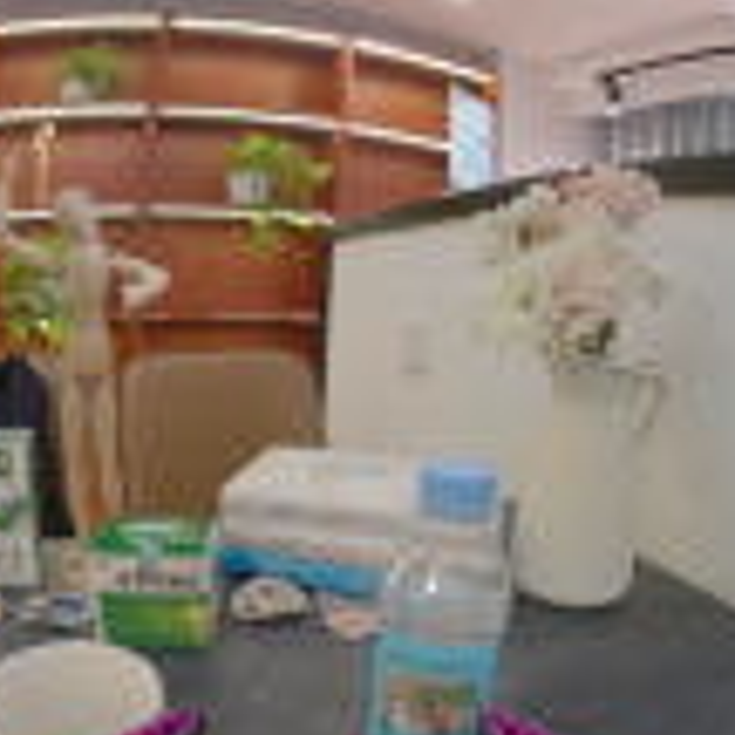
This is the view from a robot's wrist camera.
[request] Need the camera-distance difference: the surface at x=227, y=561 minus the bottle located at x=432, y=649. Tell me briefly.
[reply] Roughly 260 mm.
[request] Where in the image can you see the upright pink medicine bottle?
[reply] The camera can't see the upright pink medicine bottle from here.
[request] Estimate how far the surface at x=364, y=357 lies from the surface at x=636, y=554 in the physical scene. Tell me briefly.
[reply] The distance is about 767 mm.
